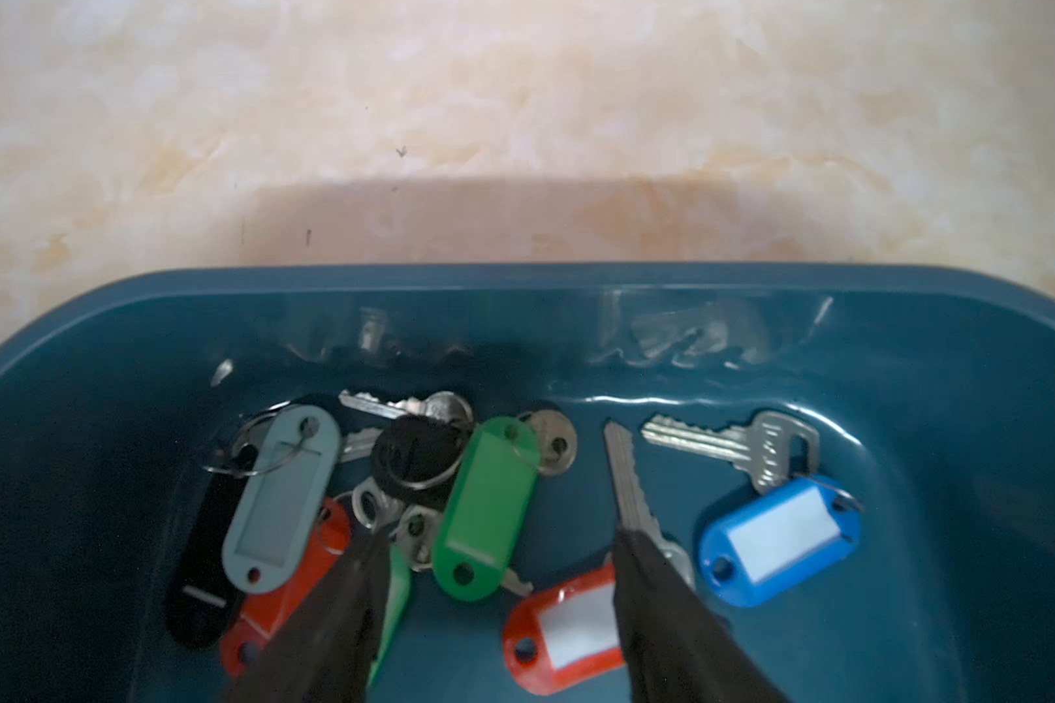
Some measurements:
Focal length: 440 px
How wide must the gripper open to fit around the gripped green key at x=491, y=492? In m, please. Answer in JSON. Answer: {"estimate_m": 0.022}
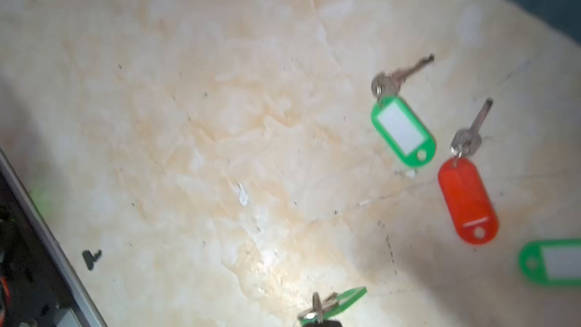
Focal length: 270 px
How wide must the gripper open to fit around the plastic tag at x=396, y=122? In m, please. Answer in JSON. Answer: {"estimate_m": 0.023}
